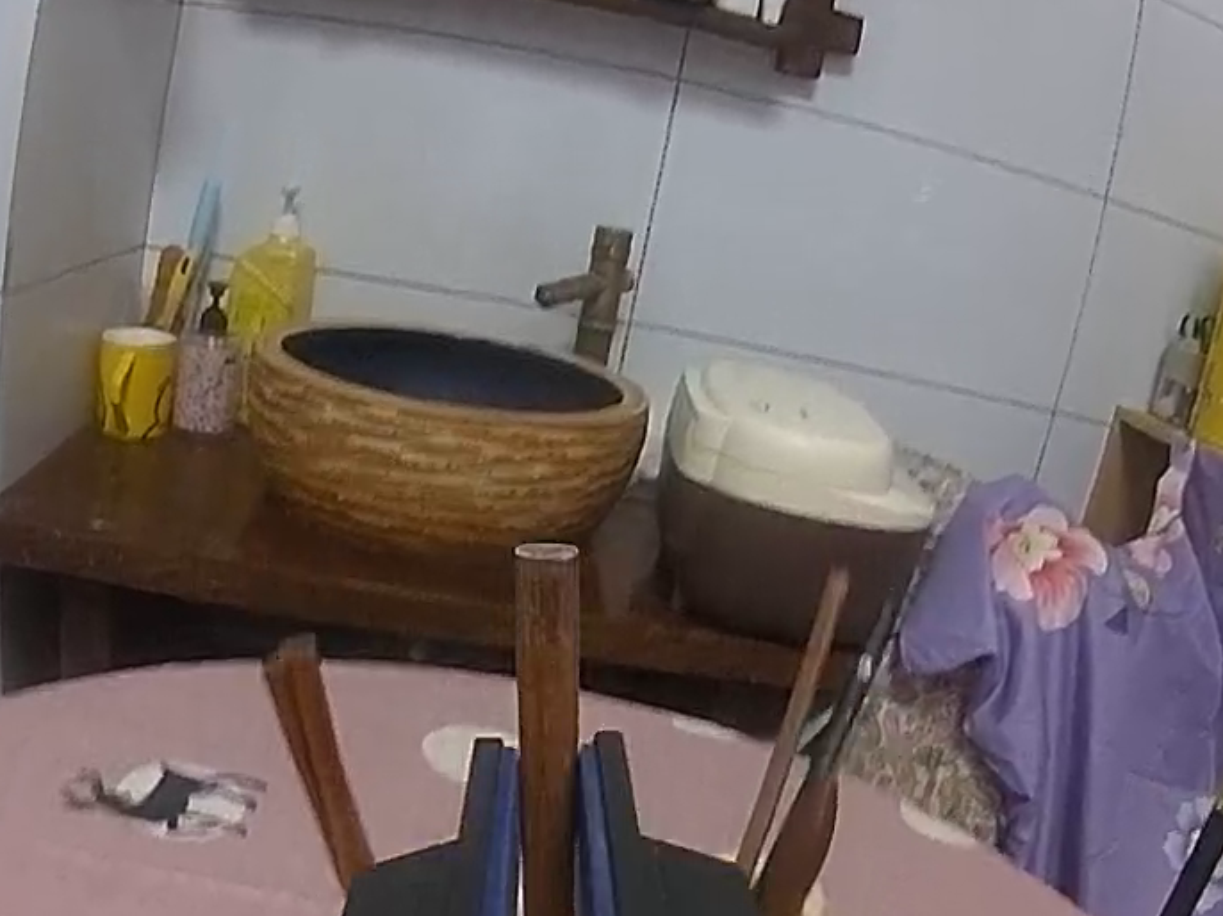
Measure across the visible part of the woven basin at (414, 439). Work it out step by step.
True size ≈ 34.8 cm
Opposite edges: (250, 422), (636, 460)
Size in pixels = √((636 − 250)² + (460 − 422)²) = 388 px
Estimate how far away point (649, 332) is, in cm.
130.5
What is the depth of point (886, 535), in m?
0.867
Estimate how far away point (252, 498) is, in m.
1.012
